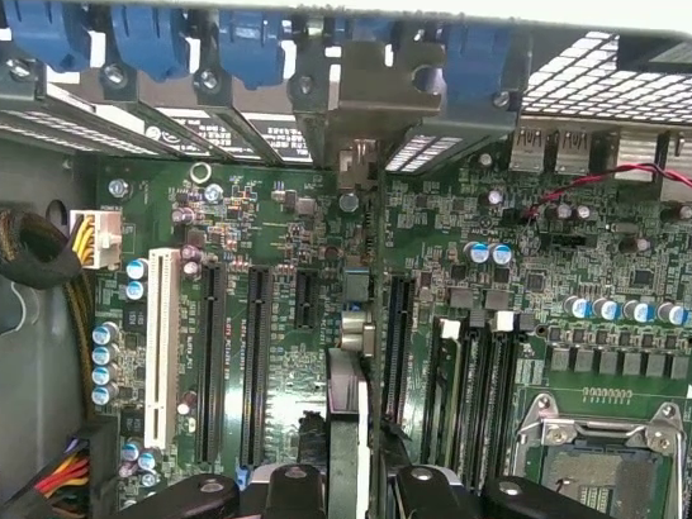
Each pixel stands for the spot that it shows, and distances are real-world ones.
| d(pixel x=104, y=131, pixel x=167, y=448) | 0.14m. |
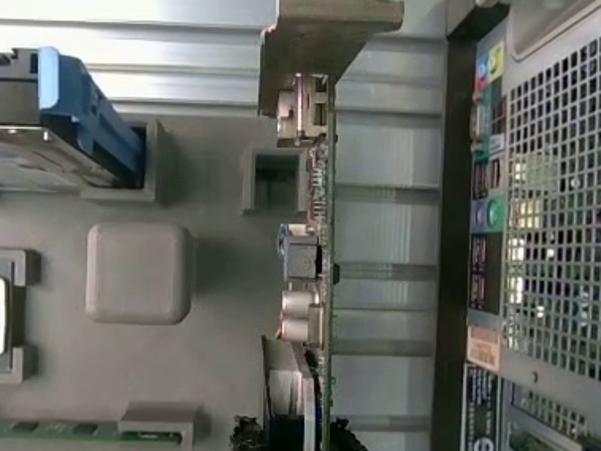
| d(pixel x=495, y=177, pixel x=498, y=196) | 0.01m. |
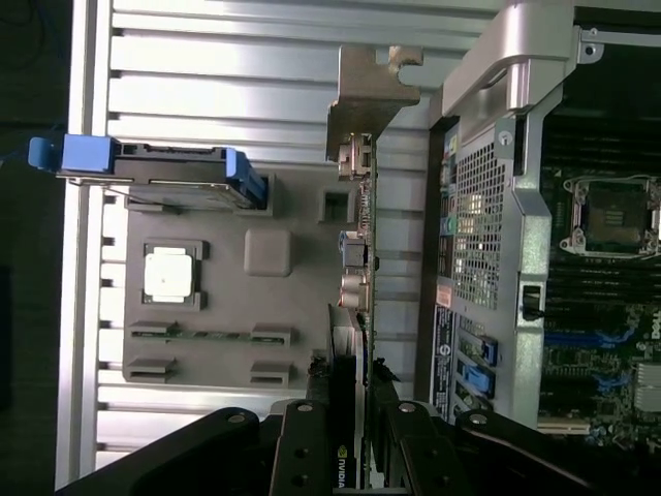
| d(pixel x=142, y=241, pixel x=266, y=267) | 0.19m. |
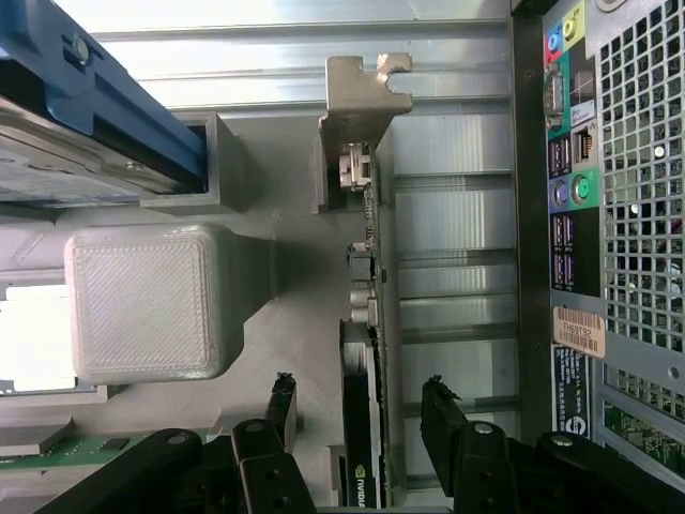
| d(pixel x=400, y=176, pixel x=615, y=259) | 0.11m. |
